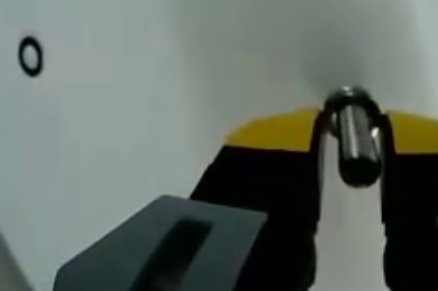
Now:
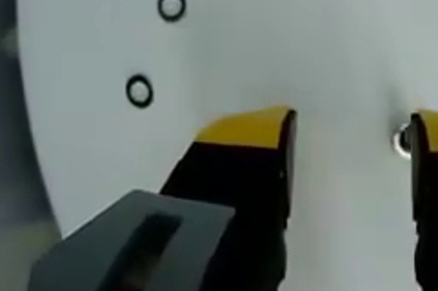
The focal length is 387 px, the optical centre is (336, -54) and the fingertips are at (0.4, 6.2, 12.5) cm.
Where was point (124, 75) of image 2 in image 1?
[17, 40]
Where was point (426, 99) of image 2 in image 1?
[389, 41]
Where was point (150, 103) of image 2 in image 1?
[41, 71]
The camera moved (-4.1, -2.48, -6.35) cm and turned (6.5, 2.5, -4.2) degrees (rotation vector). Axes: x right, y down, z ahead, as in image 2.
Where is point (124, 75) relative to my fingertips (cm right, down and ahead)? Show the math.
Same point in image 1: (17, 40)
Lens distortion: too large to triangulate
Depth ~ 18.5 cm
Right of the camera ~ -11.9 cm
Down from the camera ~ 7.2 cm
Offset = (right, down, depth) - fingertips = (-11.9, 7.2, 18.5) - (0.4, 6.2, 12.5) = (-12.3, 1.0, 6.0) cm
If I closed now, would that point be between the fingertips? no
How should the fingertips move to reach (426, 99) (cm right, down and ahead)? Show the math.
Same point in image 1: (389, 41)
Lens distortion: too large to triangulate
Depth ~ 19.2 cm
Right of the camera ~ 4.8 cm
Down from the camera ~ 8.2 cm
Offset = (right, down, depth) - fingertips = (4.8, 8.2, 19.2) - (0.4, 6.2, 12.5) = (4.4, 2.0, 6.7) cm
If I closed now, would that point be between the fingertips? no
